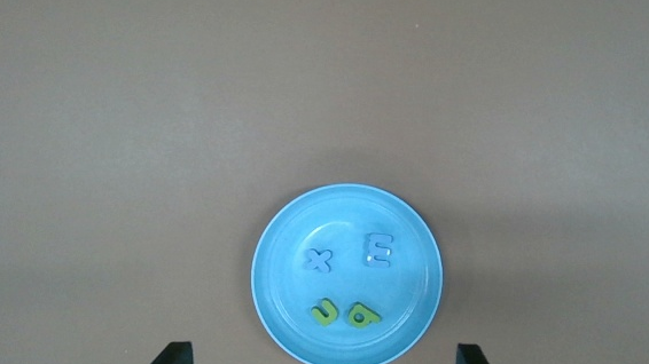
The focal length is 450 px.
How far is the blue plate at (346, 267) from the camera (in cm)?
47.1
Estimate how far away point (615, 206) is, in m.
0.50
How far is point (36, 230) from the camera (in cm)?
47.1
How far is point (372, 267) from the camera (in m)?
0.48
